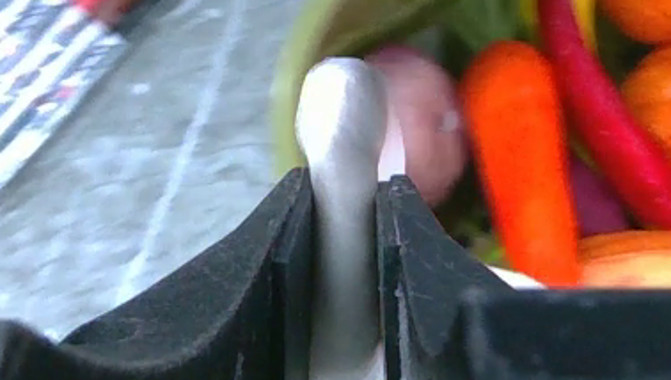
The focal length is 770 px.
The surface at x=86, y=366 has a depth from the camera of 1.7 in.
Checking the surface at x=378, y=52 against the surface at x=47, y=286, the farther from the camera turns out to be the surface at x=47, y=286.
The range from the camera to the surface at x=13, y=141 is 15.1 in.
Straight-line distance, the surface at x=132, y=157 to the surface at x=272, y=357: 12.8 in.
